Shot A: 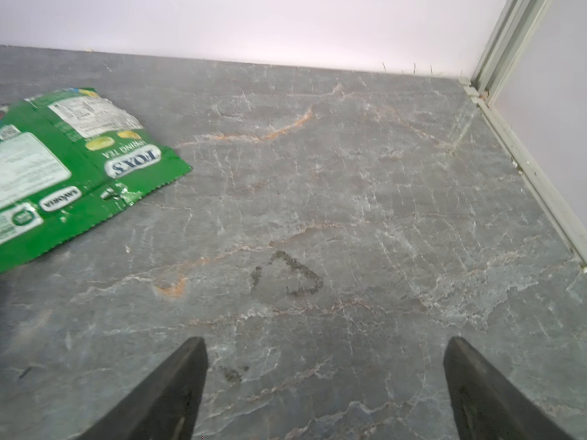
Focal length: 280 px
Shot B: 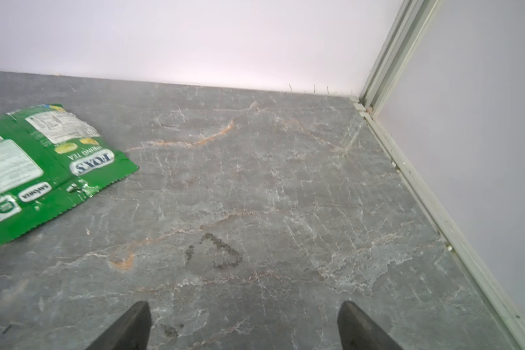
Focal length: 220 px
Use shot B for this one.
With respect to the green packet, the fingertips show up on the right side of the frame.
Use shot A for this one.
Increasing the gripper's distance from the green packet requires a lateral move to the right.
